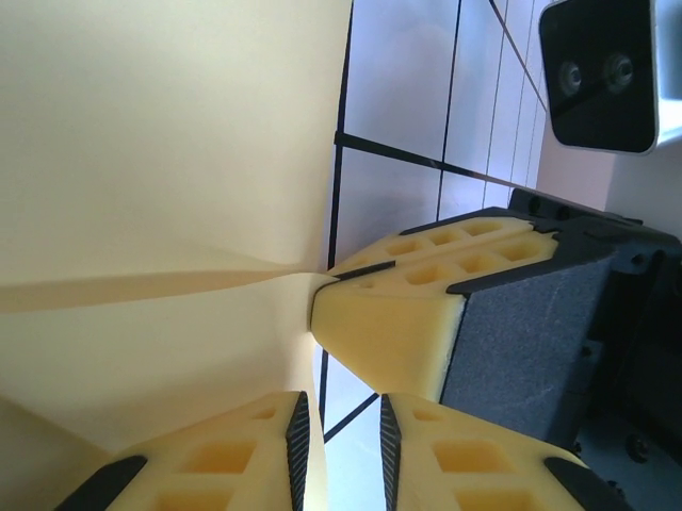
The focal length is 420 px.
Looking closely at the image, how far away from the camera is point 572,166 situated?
572mm

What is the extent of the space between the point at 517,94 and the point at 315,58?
300 mm

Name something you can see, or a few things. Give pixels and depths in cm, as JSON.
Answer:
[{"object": "paper", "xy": [161, 160], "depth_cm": 7.6}]

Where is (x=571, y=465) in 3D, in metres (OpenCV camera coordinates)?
(0.034, 0.031, 0.062)

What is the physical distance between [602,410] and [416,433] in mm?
72

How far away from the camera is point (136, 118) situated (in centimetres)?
7.1

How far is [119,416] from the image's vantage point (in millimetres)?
76

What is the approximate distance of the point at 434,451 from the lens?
0.067m

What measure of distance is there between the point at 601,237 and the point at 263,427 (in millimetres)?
91

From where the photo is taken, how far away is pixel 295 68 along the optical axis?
4.10 inches

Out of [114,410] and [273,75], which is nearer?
[114,410]

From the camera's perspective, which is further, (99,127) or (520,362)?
(520,362)

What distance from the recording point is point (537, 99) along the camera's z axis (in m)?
0.449

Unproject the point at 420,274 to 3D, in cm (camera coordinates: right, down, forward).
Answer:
(2.1, 0.4, 11.0)

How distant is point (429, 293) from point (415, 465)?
0.041m

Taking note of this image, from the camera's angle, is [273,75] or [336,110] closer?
[273,75]

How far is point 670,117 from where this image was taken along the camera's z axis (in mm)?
96

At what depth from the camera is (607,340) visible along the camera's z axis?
0.357 feet
